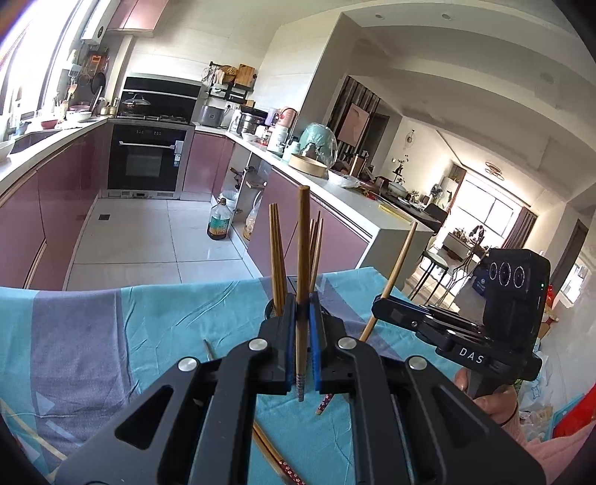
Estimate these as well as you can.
Is point x=458, y=289 nearer to the camera than point x=411, y=177, or the other way round?
Answer:
Point x=458, y=289.
Is point x=364, y=87 nearer to the camera than point x=439, y=159, or the other way round?
Answer:
Point x=364, y=87.
Is point x=195, y=160 nearer to the camera than point x=325, y=199, or the other way round?
Answer:
Point x=325, y=199.
Find the distance between point x=364, y=87 and point x=195, y=160. [m]
Answer:
2.87 m.
Estimate the camera's range to point x=268, y=68. [m]
Answer:
1.93 m.
